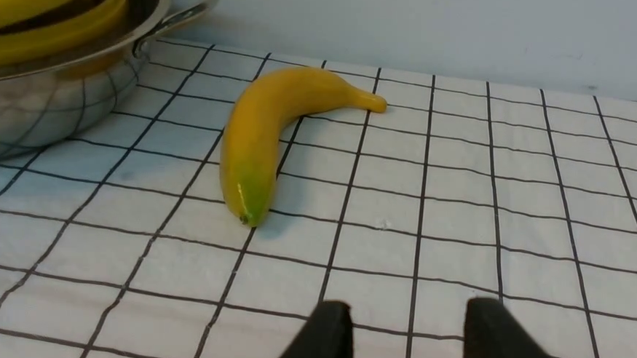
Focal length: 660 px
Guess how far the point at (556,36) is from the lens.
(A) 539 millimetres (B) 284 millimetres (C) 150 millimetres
A

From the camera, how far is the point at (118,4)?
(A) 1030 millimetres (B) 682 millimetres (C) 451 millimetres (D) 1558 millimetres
C

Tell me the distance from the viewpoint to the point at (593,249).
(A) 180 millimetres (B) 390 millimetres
B

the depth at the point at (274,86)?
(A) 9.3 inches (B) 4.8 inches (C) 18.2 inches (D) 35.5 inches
C

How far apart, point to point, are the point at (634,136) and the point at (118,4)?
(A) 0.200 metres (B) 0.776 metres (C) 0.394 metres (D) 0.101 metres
C

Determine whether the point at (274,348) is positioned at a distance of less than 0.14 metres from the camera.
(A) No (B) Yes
A

